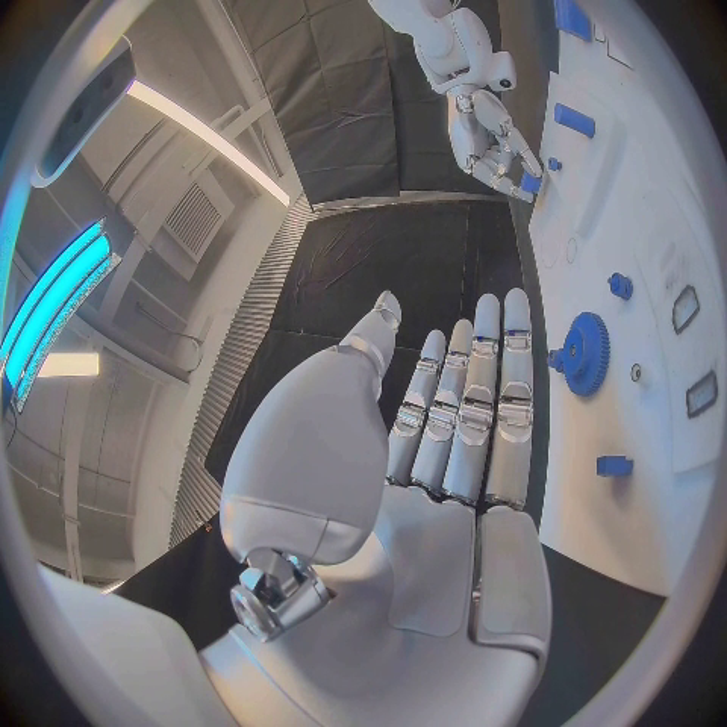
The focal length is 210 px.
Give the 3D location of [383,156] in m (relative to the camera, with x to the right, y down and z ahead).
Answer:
(0.093, -0.918, 0.892)

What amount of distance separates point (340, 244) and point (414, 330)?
63.0cm

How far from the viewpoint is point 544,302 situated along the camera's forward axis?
212mm

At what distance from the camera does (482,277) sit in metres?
0.716

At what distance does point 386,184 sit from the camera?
3.330 feet

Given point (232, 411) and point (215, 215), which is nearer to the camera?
point (232, 411)

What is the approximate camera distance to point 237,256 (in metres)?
1.556

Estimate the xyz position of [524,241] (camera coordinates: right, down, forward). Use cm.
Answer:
(28.4, -18.1, 27.8)

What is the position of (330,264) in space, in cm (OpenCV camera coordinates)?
(-19.3, -44.4, 104.0)

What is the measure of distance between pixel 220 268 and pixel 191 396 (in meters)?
1.000

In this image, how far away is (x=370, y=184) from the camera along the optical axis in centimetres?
103.9

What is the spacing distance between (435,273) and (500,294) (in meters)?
0.276

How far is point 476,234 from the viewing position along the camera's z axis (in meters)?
0.800

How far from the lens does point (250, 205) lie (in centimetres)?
187.9

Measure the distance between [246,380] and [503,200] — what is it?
5.211ft

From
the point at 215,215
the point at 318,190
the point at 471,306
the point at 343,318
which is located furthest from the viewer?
the point at 215,215

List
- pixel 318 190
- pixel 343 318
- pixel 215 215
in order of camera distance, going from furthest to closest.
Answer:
pixel 215 215 > pixel 318 190 > pixel 343 318

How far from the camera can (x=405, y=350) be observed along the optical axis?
0.753m

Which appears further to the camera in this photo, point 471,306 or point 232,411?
point 232,411

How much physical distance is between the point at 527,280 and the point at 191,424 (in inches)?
69.21

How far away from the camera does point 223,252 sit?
1.661 m

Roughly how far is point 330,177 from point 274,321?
2.589 ft
